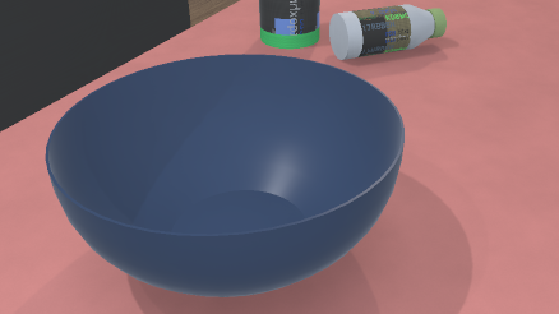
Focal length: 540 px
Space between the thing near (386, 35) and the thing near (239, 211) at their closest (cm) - 16.9 centimeters
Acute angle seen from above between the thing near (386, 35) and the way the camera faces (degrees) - 72 deg
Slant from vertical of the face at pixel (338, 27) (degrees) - 1 deg
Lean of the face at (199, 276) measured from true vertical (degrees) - 15 deg
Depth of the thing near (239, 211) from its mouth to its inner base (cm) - 7.4 centimeters
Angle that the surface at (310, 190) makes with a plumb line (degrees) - 56 deg
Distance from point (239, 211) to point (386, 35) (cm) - 26.5 centimeters
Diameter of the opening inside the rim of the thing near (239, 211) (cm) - 17.3 centimeters
